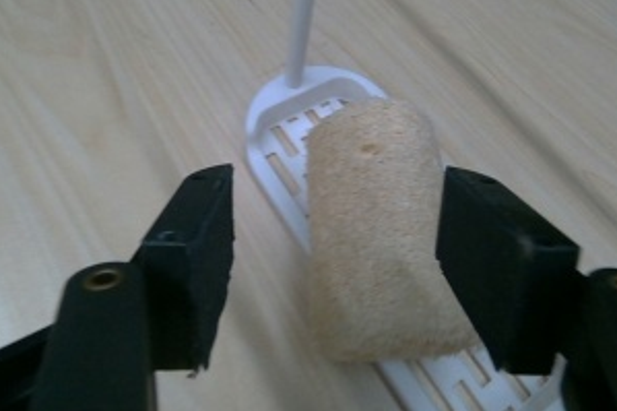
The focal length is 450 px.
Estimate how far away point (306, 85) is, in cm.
19.9
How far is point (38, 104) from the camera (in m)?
0.201
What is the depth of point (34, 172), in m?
0.185
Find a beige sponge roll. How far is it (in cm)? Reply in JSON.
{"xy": [388, 314], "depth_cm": 13.1}
